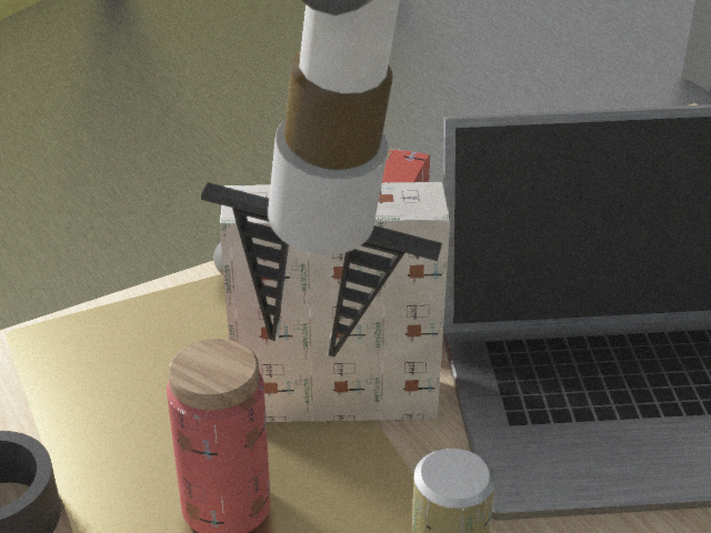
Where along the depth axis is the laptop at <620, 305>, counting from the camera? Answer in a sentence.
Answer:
The scene depth at the laptop at <620, 305> is 41.7 inches.
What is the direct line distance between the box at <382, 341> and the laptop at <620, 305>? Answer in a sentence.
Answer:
As the crow flies, the box at <382, 341> to the laptop at <620, 305> is 10.5 inches.
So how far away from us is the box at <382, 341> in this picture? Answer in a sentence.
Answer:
The box at <382, 341> lies at roughly 36.1 inches from the camera.
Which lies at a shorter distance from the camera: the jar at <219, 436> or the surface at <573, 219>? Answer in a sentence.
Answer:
In the comparison between the jar at <219, 436> and the surface at <573, 219>, the closer to the camera is the jar at <219, 436>.
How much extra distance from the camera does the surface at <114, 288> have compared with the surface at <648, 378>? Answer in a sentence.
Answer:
With the surface at <648, 378> set to zero depth, the surface at <114, 288> sits at 57.8 inches.
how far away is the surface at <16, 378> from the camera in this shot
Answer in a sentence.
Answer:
The camera sees the surface at <16, 378> at a depth of 40.0 inches.
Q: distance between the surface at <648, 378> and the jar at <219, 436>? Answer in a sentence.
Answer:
The segment joining the surface at <648, 378> and the jar at <219, 436> has a length of 16.2 inches.
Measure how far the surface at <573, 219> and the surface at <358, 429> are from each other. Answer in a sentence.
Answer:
The surface at <573, 219> and the surface at <358, 429> sit about 10.8 inches from each other.
